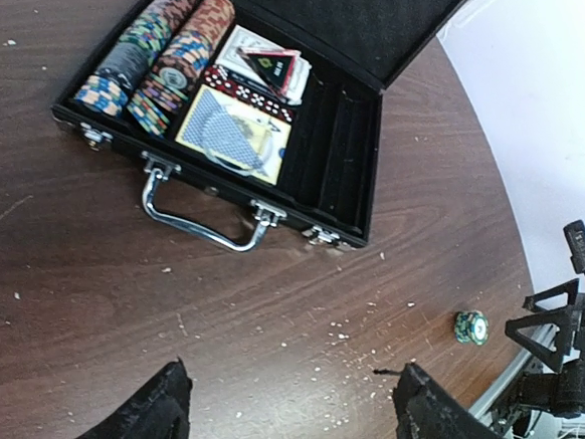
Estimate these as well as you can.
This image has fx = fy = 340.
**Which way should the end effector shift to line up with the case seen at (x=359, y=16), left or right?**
Right

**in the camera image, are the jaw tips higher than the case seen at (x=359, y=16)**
No

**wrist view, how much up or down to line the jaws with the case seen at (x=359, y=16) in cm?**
Up: 14.5 centimeters

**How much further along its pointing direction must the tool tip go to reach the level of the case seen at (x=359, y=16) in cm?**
33.2 centimeters

